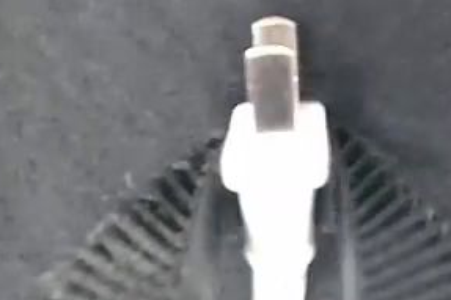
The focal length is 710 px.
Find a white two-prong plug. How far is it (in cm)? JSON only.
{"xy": [274, 142], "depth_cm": 10.5}
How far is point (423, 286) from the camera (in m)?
0.09
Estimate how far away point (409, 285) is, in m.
0.09
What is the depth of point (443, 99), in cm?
11.2
